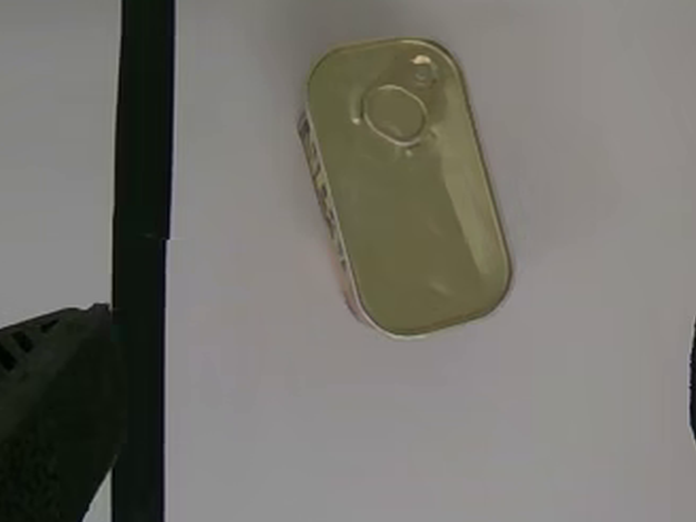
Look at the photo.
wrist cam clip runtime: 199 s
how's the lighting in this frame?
It's fairly dim, with a dull, greyish cast over the scene.
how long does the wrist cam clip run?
The clip runs for 199 s.
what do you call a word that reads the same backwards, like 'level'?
a palindrome
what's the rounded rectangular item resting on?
a plain pale surface
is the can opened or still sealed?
still sealed
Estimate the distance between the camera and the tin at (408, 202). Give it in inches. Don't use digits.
Eleven inches
